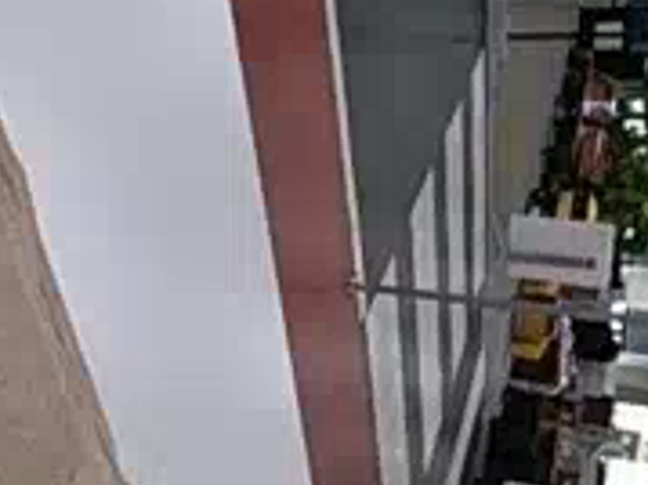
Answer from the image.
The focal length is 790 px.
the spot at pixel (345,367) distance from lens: 389 cm
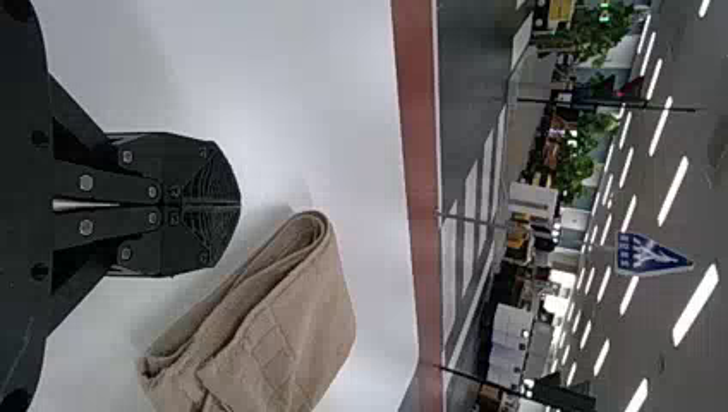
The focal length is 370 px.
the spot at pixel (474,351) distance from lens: 799 cm
